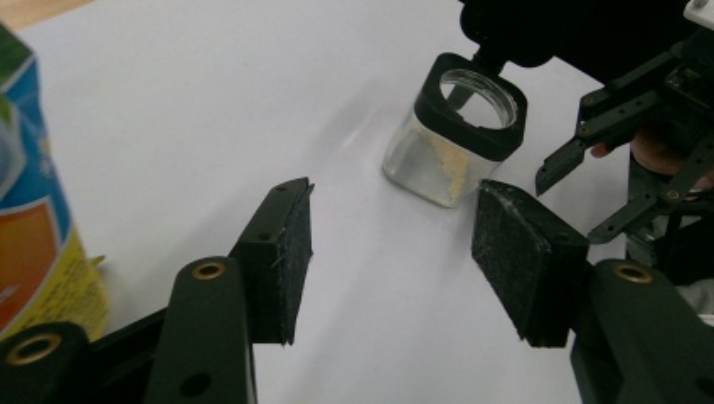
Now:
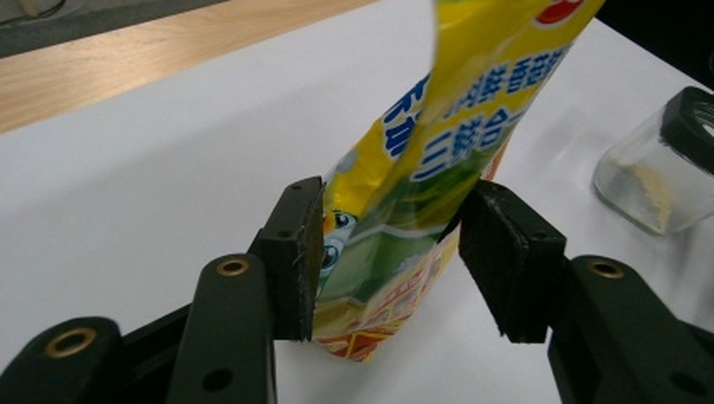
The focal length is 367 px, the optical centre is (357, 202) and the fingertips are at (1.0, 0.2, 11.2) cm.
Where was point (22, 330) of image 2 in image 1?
out of view
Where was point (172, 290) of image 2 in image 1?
out of view
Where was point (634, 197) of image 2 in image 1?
[425, 172]
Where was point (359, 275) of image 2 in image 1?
out of view
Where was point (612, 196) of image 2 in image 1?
[402, 175]
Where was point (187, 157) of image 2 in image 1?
out of view
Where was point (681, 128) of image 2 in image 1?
[428, 109]
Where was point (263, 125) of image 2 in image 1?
out of view
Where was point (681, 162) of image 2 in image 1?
[445, 139]
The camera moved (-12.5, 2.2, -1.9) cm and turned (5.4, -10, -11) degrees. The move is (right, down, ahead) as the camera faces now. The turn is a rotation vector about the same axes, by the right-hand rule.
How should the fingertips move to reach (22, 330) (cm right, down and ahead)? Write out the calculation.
Same point in image 1: out of view, so can't triangulate
Estimated depth ≈ 15.8 cm
Right of the camera = (x - centre x) * depth / focal length = (22 - 357) * 15.8 / 367 = -14.4 cm
Down from the camera = (y - centre y) * depth / focal length = (330 - 202) * 15.8 / 367 = 5.5 cm
From the fingertips = (right, down, depth) - fingertips = (-14.4, 5.5, 15.8) - (1.0, 0.2, 11.2) = (-15.4, 5.3, 4.6) cm
Between the fingers? no
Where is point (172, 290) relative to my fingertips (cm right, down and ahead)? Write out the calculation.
Same point in image 1: out of view, so can't triangulate
Estimated depth ≈ 18.1 cm
Right of the camera = (x - centre x) * depth / focal length = (172 - 357) * 18.1 / 367 = -9.1 cm
Down from the camera = (y - centre y) * depth / focal length = (290 - 202) * 18.1 / 367 = 4.3 cm
From the fingertips = (right, down, depth) - fingertips = (-9.1, 4.3, 18.1) - (1.0, 0.2, 11.2) = (-10.1, 4.1, 6.9) cm
Between the fingers? no
